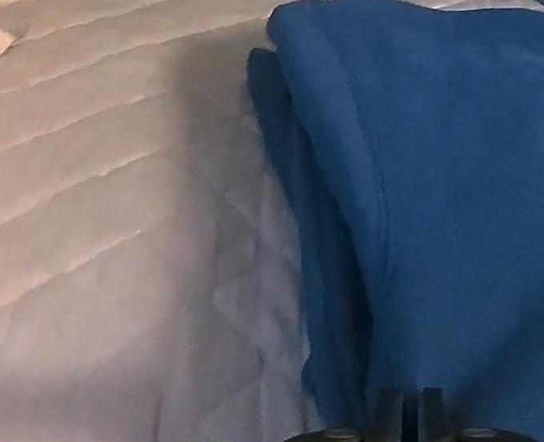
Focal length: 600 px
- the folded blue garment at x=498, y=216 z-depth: 9 in
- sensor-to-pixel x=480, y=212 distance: 9 in
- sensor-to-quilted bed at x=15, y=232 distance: 10 in
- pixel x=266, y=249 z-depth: 11 in
